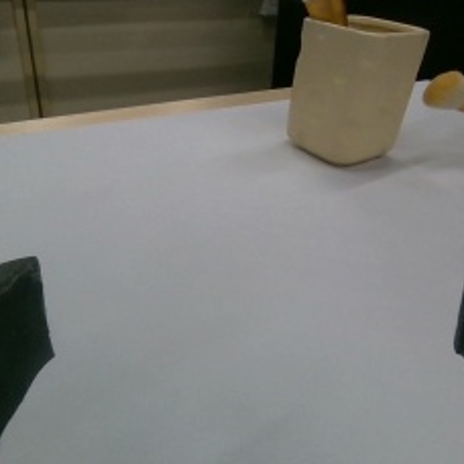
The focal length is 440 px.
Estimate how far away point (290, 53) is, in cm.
141.8
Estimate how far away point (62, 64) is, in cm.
142.6
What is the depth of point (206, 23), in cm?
163.5
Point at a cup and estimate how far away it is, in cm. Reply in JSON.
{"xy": [359, 60], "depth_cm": 33.1}
